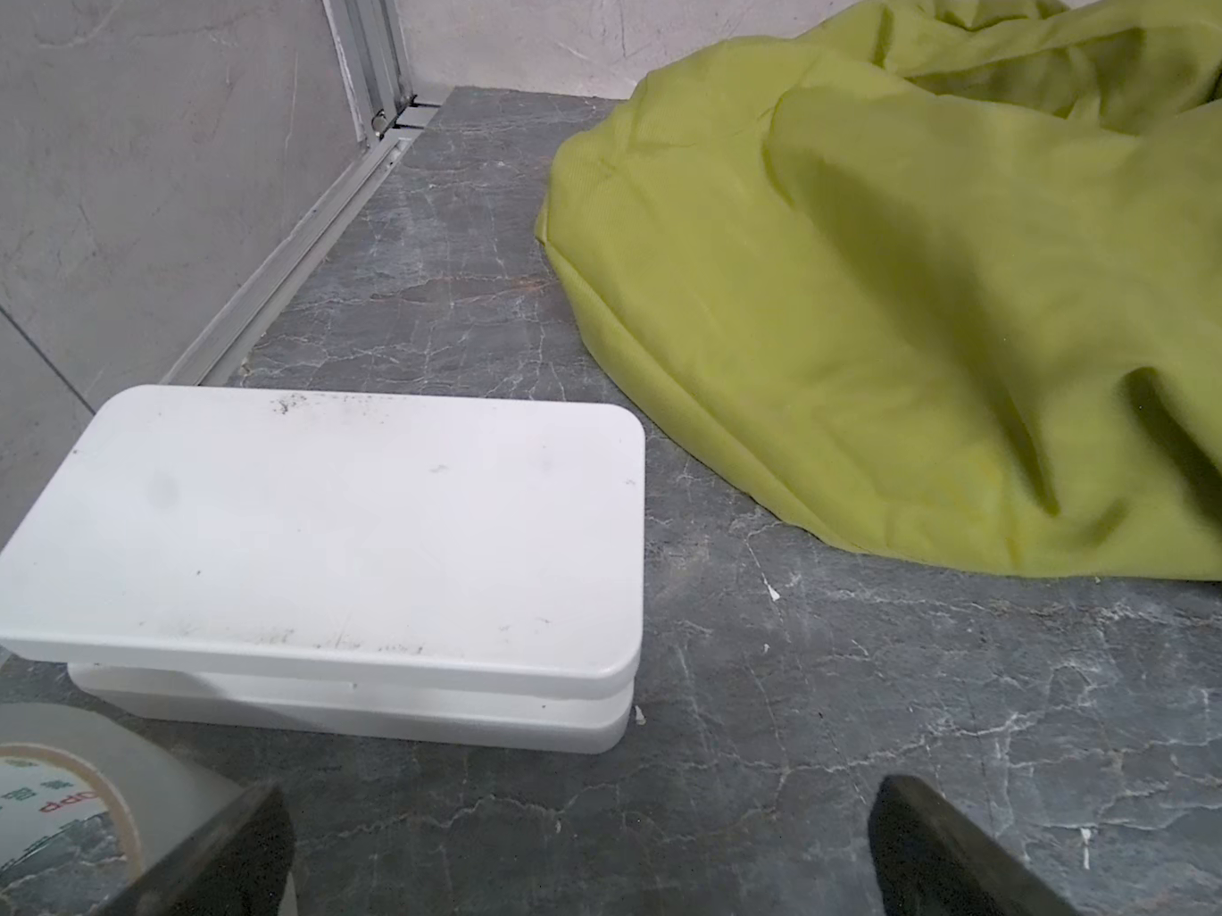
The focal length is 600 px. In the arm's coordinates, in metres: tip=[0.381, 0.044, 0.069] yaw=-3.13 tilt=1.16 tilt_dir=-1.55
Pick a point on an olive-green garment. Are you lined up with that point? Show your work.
Olive-green garment: at (967, 261)
Going straight down, the gripper lands at: (586, 895)
Offset right in the picture ≈ 0.104 m
Offset up in the picture ≈ 0.122 m
Picture right, in the arm's axes = (cos(yaw), sin(yaw)) = (cos(-3.13), sin(-3.13)) = (-1.000, -0.012)
Picture up, in the arm's axes = (-sin(yaw), cos(yaw)) = (0.012, -1.000)
Move = offset right × picture right + offset up × picture up = 0.104 × (-1.000, -0.012) + 0.122 × (0.012, -1.000) = (-0.103, -0.123) m
Goal = tip + move = (0.381, 0.044) + (-0.103, -0.123) = (0.278, -0.079) m
Distance to move = √((-0.103)² + (-0.123)²) = 0.160 m
Lined up (within 0.02 m)? 0.160 ≥ 0.02, so no
